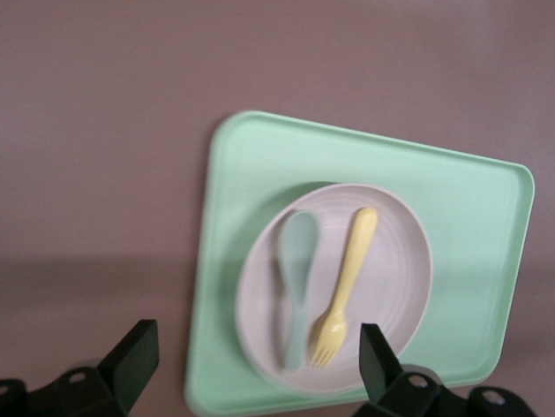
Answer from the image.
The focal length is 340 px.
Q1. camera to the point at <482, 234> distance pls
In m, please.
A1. 0.386 metres

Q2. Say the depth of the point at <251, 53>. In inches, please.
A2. 10.7 inches

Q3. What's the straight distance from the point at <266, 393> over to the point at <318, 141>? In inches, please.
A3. 9.1 inches

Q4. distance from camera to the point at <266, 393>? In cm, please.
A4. 31.0 centimetres

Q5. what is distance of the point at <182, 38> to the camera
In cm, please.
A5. 25.4 centimetres

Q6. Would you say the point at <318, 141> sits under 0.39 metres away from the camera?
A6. yes

